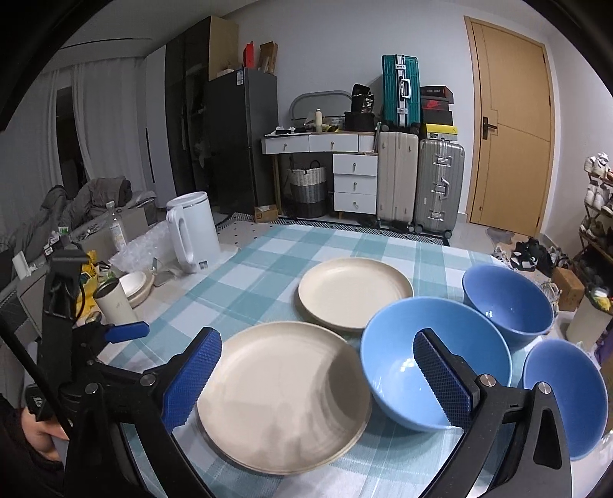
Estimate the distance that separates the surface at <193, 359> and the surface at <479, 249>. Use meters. 2.1 m.
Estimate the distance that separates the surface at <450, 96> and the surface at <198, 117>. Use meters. 2.7 m.
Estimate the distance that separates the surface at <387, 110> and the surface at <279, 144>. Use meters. 1.0 m.
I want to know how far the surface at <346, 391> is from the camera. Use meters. 0.3 m.
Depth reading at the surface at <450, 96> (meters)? 1.4 m.
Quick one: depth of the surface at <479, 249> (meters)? 1.6 m.
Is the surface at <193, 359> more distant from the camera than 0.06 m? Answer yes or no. Yes.
